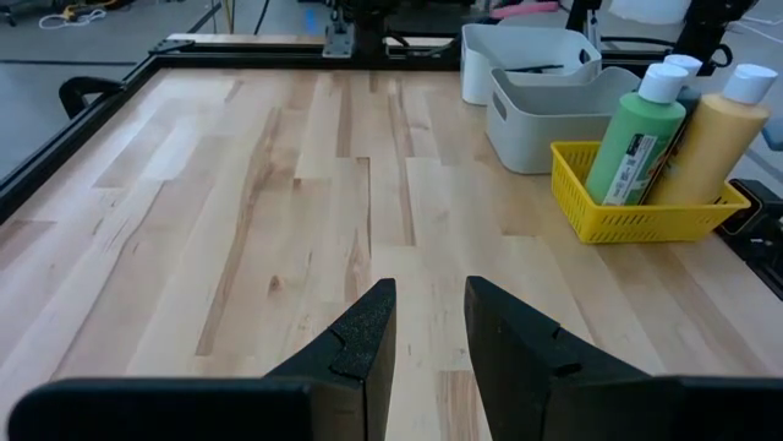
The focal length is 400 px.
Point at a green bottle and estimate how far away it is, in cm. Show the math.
Pixel: (649, 118)
Endpoints: (602, 204), (674, 66)
Size in pixels = sqrt((674 - 602)**2 + (204 - 66)**2) = 156 px
Physical size ~ 12.2 cm
Depth = focal length * physical size / size in pixels = 400 * 12.2 / 156 = 31.3 cm
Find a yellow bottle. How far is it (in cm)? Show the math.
Pixel: (729, 115)
Endpoints: (690, 124), (741, 157)
Size in pixels = sqrt((741 - 690)**2 + (157 - 124)**2) = 61 px
Physical size ~ 4.9 cm
Depth = focal length * physical size / size in pixels = 400 * 4.9 / 61 = 32.1 cm
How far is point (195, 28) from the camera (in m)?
3.456
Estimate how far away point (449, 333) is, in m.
0.308
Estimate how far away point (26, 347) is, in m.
0.294
